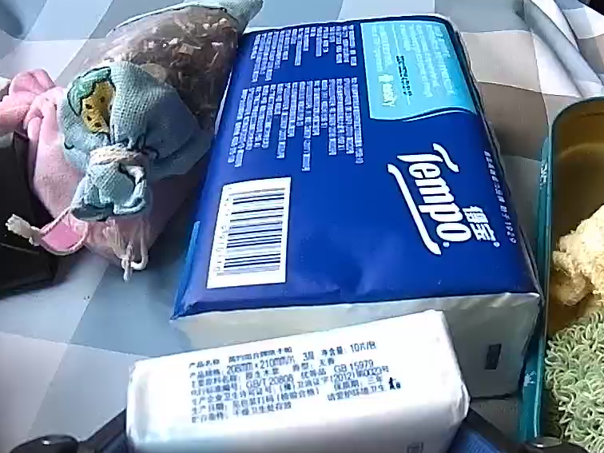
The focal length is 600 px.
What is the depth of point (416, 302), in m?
0.14
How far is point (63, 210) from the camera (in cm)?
23.3
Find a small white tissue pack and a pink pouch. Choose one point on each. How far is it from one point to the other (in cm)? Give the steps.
Small white tissue pack: pixel (295, 403), depth ≈ 11.0 cm
Pink pouch: pixel (48, 162), depth ≈ 22.7 cm
Difference in the image plane ≈ 12.4 cm
Depth difference = 22.7 − 11.0 = 11.7 cm
Distance = √(difference in the image plane² + depth difference²) = √(12.4² + 11.7²) = 17.0 cm
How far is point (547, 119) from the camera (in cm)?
27.8
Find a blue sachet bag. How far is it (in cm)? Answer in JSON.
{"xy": [144, 116], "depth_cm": 19.5}
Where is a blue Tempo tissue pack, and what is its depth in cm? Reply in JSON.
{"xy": [359, 162], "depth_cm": 17.6}
